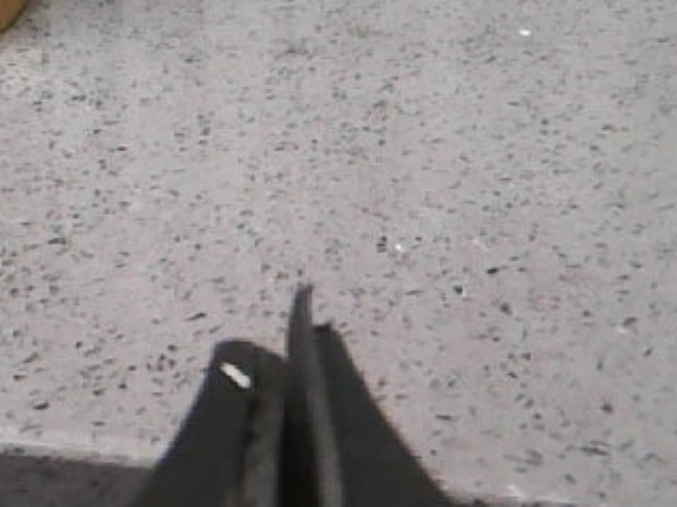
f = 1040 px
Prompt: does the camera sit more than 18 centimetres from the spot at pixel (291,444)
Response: no

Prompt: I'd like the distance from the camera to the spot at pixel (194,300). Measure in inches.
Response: around 8.3 inches

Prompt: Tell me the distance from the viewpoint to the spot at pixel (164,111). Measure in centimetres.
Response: around 26.6 centimetres

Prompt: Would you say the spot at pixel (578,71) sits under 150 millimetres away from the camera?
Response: no

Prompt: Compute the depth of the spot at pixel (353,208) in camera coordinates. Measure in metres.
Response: around 0.237 metres

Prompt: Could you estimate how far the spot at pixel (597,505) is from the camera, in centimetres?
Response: around 18.0 centimetres

